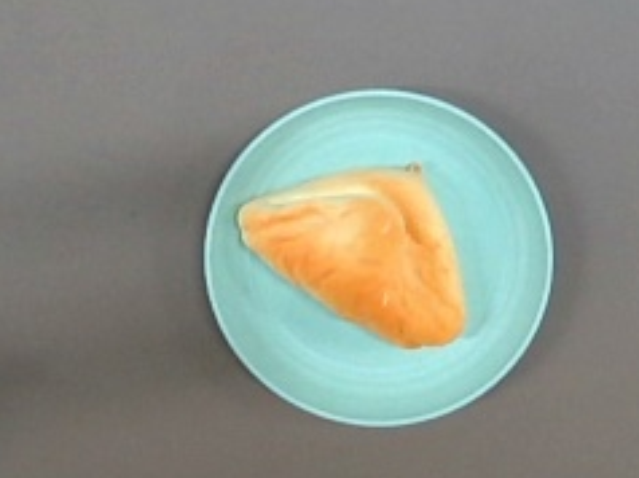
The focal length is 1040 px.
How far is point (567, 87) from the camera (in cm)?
59.2
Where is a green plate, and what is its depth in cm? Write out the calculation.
Location: (320, 363)
Endpoints: (205, 257), (551, 257)
Apparent size = 551 - 205 = 346 px
Real size ≈ 20.2 cm
Distance from the camera = focal length * real size / apparent size = 1040 * 20.2 / 346 = 60.7 cm
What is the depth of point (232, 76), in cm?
59.9
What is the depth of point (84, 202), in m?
0.619
